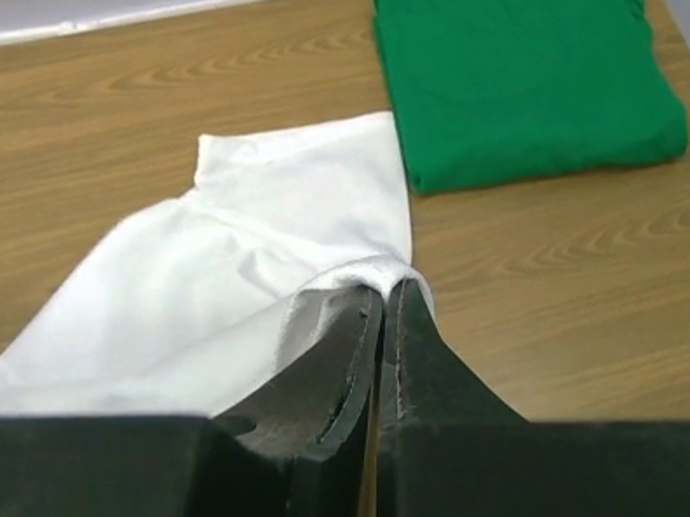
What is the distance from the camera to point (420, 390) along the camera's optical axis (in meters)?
0.086

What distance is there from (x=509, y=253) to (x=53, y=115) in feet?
1.246

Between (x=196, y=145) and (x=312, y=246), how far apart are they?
13.0 centimetres

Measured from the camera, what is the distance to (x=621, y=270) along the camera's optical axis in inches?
19.42

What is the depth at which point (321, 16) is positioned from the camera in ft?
1.967

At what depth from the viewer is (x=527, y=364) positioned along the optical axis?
47.2cm

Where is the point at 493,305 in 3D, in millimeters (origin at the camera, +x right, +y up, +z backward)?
(107, -33, -490)

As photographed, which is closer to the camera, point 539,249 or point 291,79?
point 539,249

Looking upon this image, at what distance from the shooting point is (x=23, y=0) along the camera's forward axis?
1.910 ft

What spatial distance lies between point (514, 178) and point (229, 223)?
0.219 m

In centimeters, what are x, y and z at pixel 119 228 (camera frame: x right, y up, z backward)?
(-16.5, 2.3, -52.5)

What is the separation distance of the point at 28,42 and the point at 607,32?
0.490 meters

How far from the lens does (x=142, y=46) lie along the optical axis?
0.594 m

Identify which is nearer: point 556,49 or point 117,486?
point 117,486

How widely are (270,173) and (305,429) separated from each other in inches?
18.61

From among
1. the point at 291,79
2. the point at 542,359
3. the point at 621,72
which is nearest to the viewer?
the point at 542,359

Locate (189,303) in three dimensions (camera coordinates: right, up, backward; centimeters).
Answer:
(-10.9, -3.1, -50.3)

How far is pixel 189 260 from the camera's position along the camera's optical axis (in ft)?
1.690

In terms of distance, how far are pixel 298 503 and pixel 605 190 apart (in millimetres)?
516

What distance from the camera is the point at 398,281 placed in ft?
0.461

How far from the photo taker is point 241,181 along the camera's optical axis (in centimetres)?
53.5

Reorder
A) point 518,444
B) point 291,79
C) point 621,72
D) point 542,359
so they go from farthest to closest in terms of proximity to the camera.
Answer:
point 291,79
point 621,72
point 542,359
point 518,444

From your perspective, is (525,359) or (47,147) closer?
(525,359)
